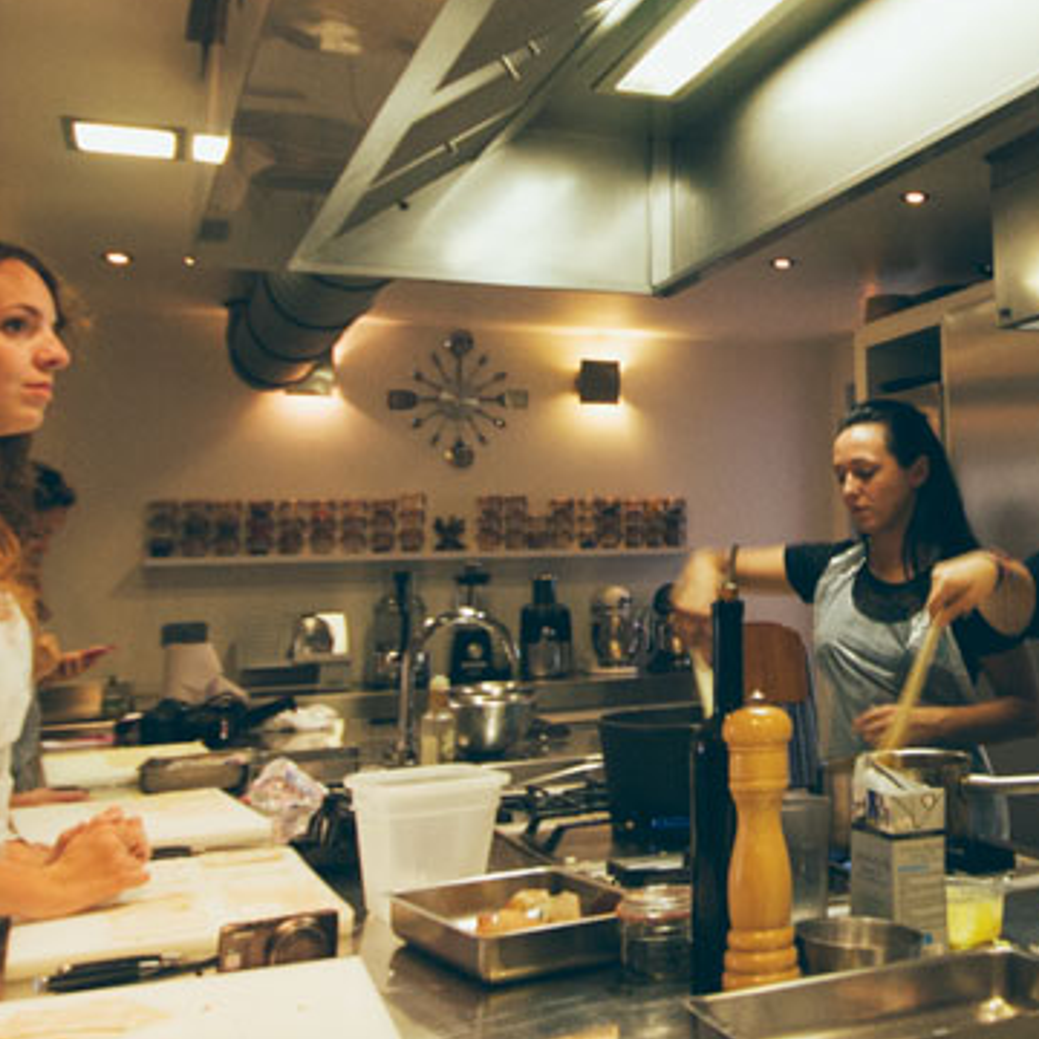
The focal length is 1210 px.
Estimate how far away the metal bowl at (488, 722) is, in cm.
254.7
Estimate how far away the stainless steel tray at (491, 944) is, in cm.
121.2
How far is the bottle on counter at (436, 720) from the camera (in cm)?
230.7
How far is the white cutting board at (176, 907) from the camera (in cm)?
135.6
